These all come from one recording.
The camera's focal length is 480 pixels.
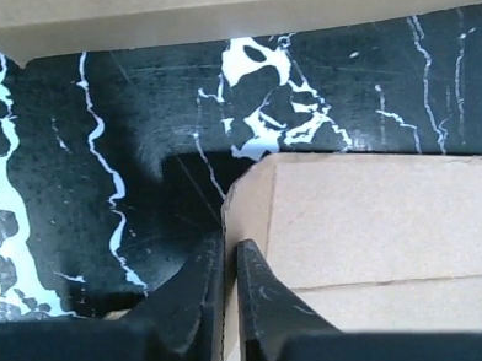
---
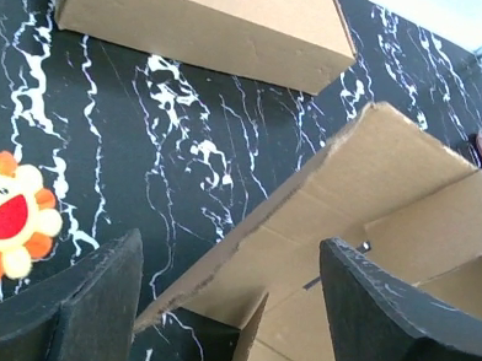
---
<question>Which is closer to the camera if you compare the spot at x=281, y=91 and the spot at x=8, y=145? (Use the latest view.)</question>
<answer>spot at x=8, y=145</answer>
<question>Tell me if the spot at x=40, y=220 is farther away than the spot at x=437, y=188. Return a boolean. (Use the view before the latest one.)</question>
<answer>False</answer>
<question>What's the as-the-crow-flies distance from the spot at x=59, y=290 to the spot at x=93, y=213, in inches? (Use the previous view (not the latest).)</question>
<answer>1.3</answer>
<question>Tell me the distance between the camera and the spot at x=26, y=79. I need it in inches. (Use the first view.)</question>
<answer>6.5</answer>
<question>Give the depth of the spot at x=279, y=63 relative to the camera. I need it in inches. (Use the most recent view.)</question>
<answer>17.1</answer>
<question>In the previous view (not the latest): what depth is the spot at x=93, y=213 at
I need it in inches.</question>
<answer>7.0</answer>
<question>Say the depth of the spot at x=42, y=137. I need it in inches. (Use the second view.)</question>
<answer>12.0</answer>
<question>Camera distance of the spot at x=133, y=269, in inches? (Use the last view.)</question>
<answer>5.3</answer>
